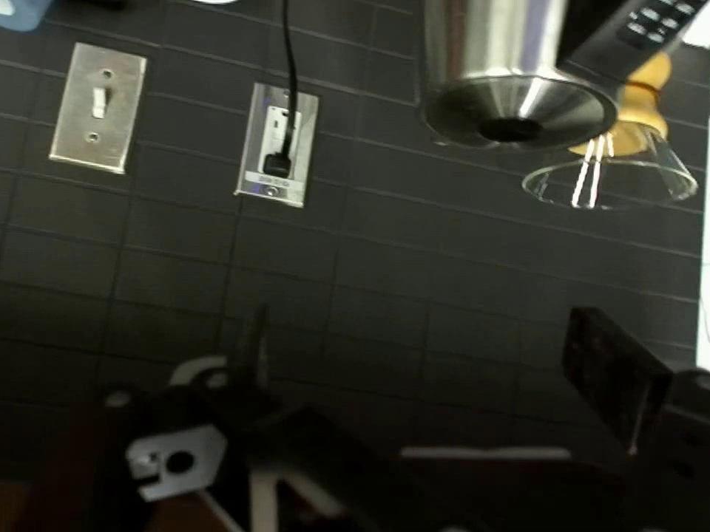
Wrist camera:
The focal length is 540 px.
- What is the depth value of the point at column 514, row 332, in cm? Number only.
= 58.8
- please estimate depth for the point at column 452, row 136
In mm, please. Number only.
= 371
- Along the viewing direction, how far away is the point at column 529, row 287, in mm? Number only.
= 596
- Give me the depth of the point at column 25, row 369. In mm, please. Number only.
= 435
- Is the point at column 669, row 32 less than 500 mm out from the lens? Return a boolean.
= True
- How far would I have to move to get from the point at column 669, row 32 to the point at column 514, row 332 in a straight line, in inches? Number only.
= 14.6
